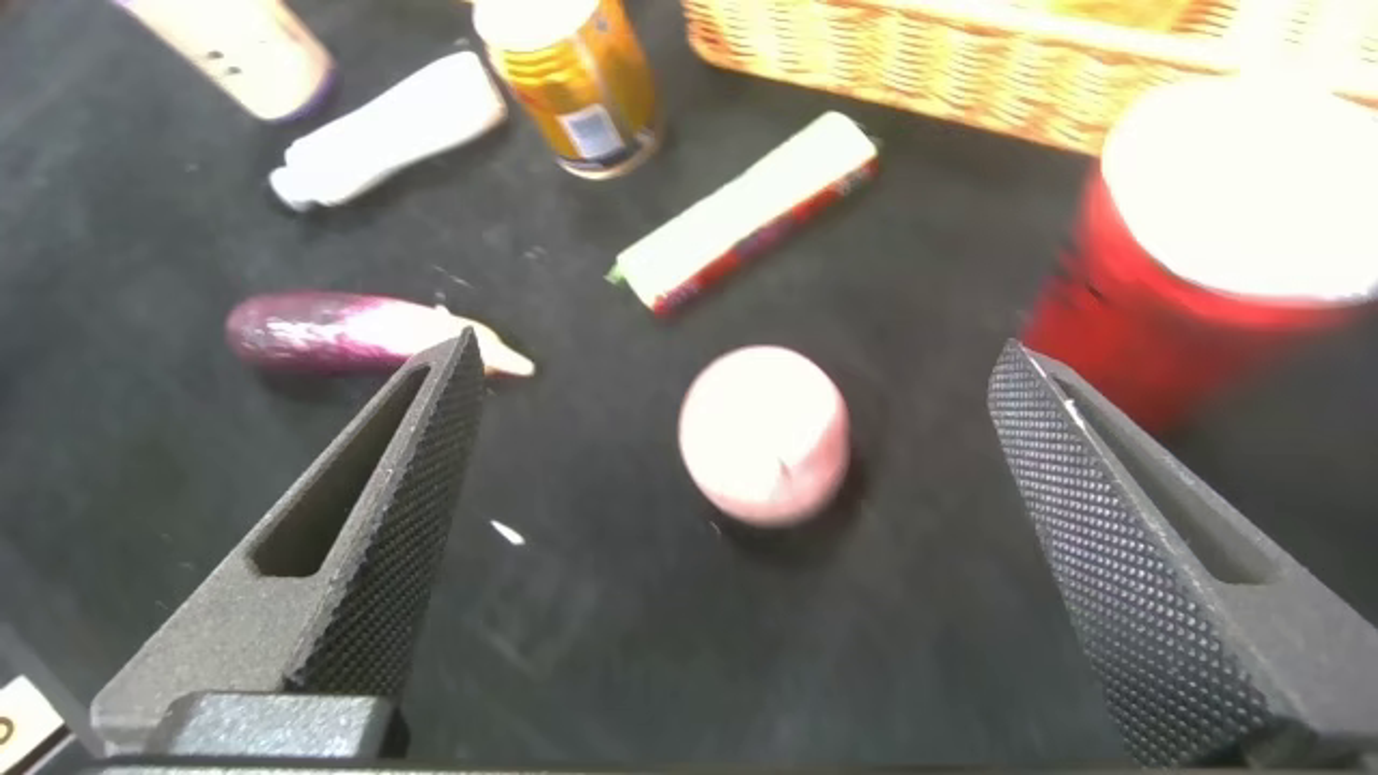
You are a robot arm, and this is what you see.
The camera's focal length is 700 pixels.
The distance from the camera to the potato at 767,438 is 266mm.
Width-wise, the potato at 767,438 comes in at 68mm.
